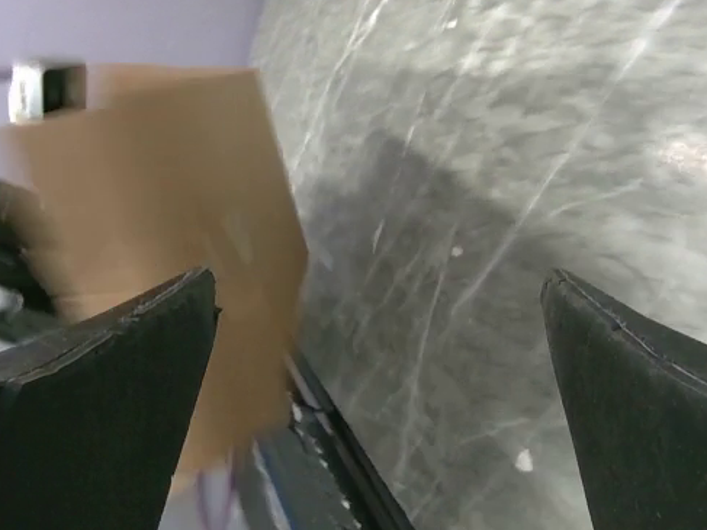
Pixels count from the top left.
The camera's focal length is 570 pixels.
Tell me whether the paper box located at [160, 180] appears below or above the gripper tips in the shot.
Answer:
Above
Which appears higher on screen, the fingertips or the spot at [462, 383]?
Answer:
The fingertips
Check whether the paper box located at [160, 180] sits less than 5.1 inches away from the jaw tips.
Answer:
Yes
